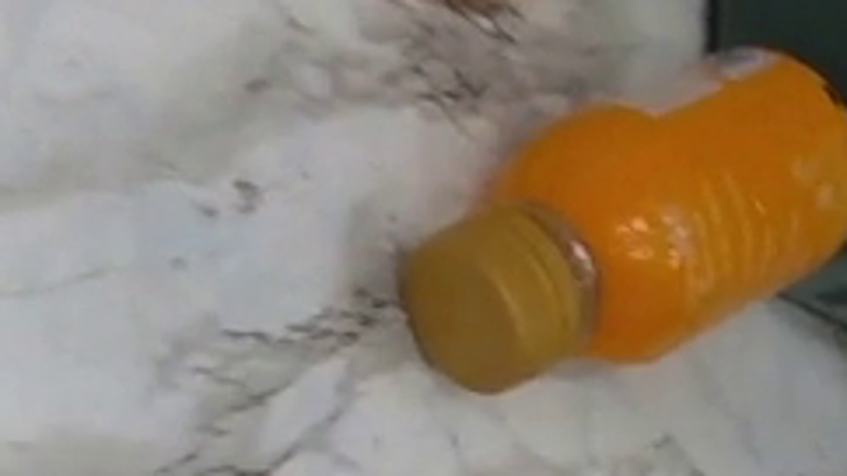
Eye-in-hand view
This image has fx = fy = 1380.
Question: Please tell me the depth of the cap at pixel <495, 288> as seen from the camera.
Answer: 29.9 cm.

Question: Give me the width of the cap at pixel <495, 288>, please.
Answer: 4.1 cm.

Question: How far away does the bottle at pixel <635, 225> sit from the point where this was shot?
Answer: 30.8 cm.

